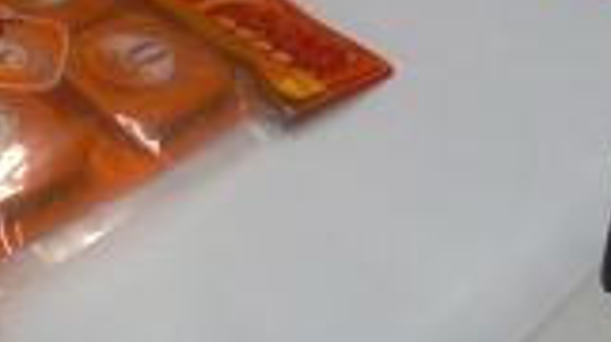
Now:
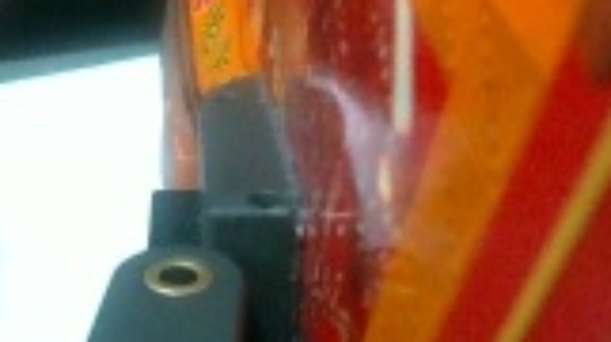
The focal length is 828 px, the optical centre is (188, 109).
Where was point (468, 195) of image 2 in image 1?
moved
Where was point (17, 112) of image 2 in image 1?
out of view
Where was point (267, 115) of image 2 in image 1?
moved
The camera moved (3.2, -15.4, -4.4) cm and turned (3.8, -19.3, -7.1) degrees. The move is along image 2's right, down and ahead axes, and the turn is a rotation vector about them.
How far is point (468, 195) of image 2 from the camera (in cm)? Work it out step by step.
Match in image 1: it moved, so can't triangulate
Estimated depth ≈ 5.3 cm
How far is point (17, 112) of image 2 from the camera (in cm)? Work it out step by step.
Match in image 1: out of view, so can't triangulate
Estimated depth ≈ 62.9 cm
